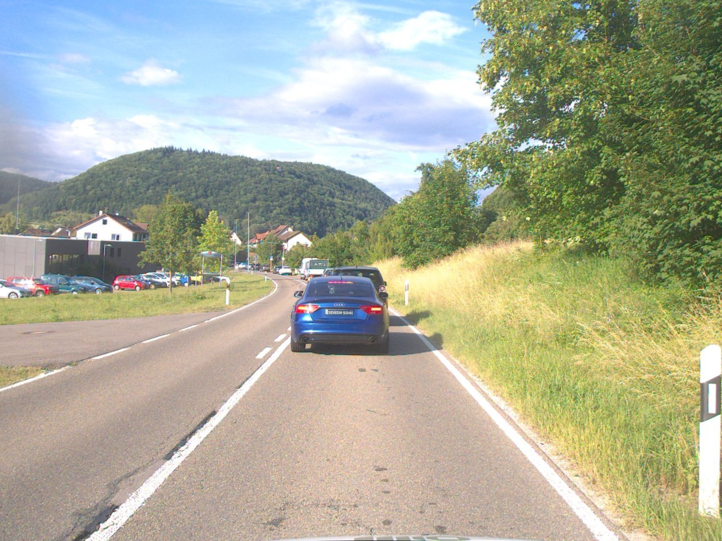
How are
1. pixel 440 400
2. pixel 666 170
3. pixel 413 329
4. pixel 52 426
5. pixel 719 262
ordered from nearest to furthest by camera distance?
pixel 52 426 < pixel 440 400 < pixel 719 262 < pixel 666 170 < pixel 413 329

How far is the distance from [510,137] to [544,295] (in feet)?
20.9

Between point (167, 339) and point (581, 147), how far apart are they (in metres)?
10.6

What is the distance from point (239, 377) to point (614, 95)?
1152 centimetres

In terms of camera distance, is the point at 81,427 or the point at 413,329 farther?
the point at 413,329

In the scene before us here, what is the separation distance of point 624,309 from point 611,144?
6.13 meters

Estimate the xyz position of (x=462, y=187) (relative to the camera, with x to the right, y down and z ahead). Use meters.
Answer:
(7.30, -5.72, 52.30)

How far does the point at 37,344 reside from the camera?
15634 millimetres

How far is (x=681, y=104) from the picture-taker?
12768 millimetres

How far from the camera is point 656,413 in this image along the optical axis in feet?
24.1

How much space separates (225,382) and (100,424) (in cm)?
285

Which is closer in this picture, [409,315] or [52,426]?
[52,426]

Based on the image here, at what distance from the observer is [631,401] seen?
7.55 metres

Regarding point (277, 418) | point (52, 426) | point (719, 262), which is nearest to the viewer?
point (52, 426)

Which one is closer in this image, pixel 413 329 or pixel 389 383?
pixel 389 383

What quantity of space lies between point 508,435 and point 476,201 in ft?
157

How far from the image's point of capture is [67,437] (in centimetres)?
654

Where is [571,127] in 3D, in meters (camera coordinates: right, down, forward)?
(5.17, -3.35, 17.81)

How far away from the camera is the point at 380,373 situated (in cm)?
1072

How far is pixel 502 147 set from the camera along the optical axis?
2129cm

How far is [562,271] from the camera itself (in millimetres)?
20533

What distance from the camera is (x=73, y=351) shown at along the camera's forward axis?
13.7 m

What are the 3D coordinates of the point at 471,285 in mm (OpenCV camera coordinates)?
(4316, 557, 28331)
